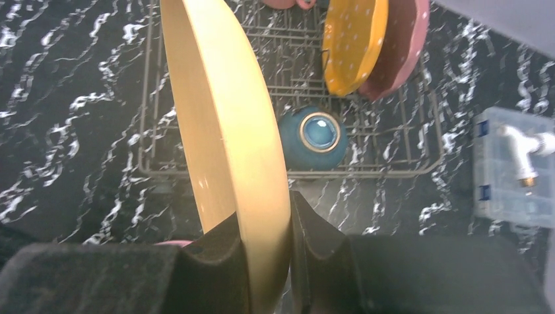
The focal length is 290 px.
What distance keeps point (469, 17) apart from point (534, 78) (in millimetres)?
187

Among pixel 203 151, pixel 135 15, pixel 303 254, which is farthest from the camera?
pixel 135 15

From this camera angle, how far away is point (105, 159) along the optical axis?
44.2 centimetres

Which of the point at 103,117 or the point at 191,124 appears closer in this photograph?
the point at 191,124

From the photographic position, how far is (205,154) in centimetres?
24.2

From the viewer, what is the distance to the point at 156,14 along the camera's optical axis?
0.505 meters

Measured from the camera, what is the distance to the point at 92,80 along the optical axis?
465mm

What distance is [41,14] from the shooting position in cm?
47.6

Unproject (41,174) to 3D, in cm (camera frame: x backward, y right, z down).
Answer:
(-42.5, -35.4, 2.6)

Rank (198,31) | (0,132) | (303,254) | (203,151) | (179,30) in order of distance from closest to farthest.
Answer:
1. (303,254)
2. (198,31)
3. (179,30)
4. (203,151)
5. (0,132)

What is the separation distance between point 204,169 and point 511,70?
67.9 cm

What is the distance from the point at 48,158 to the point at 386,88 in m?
0.517

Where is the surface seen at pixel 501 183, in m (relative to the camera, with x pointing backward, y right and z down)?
(-0.482, 0.382, 0.045)

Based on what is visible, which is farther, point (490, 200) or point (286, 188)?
point (490, 200)

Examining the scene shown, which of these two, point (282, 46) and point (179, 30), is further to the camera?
point (282, 46)

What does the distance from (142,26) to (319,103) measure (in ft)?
1.112

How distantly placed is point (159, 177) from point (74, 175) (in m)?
0.125

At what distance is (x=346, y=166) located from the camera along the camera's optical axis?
490 millimetres

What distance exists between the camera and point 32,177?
16.62 inches

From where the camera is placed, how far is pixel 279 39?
1.737 feet

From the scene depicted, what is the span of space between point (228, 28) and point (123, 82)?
45.4 cm

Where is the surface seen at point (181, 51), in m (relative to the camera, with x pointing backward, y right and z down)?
(-0.206, -0.070, -0.076)

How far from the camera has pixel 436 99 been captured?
0.551 m
